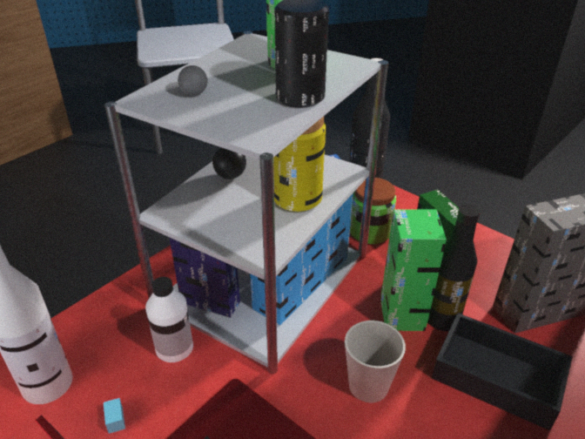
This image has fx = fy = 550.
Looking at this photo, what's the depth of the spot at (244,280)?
Approx. 1.01 meters
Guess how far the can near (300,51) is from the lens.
Approx. 0.67 meters
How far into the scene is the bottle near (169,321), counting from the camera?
Approx. 0.82 meters
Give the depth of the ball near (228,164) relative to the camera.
Approx. 0.89 meters
